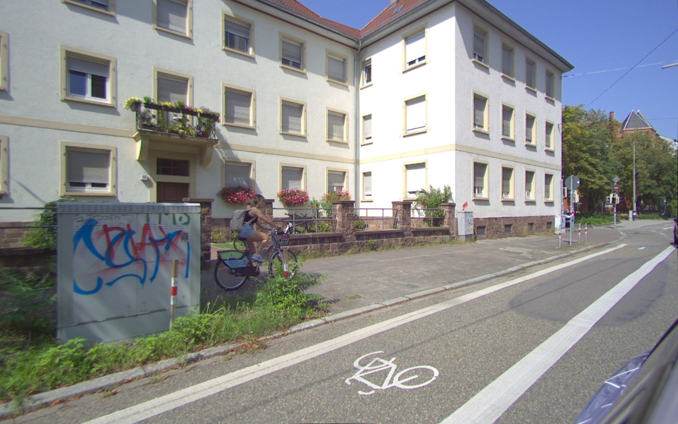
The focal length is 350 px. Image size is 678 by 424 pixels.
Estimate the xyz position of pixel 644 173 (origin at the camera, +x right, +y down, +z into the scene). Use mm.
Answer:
(43383, -4648, 48996)

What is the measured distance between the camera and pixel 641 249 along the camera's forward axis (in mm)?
13262

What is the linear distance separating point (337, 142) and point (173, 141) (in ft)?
26.9

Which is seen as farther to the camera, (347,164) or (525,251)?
(347,164)

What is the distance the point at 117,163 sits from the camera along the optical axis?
1222cm

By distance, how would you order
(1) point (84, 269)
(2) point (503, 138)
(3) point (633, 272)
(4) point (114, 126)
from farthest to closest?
(2) point (503, 138) → (4) point (114, 126) → (3) point (633, 272) → (1) point (84, 269)

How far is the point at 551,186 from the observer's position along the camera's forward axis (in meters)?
21.5

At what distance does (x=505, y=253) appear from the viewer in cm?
1165

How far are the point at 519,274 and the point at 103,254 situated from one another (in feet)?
28.2

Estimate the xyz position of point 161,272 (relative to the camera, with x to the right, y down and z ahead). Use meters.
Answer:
(-3.70, 1.32, 7.51)

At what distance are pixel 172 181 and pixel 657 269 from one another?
1509 centimetres

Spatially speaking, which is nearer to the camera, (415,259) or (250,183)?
(415,259)

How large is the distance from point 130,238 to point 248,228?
255 cm

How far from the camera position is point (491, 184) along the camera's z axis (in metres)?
16.6

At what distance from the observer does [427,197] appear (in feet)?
51.5

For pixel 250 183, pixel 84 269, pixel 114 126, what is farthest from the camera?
pixel 250 183

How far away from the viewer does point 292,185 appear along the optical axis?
16914mm

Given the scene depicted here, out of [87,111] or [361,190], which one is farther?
[361,190]

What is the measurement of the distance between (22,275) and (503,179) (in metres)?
18.0

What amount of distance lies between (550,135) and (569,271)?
51.9 ft

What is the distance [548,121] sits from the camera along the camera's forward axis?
21.1m

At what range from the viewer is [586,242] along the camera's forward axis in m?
15.5

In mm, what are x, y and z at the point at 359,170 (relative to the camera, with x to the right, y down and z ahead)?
(1369, -1970, 19371)
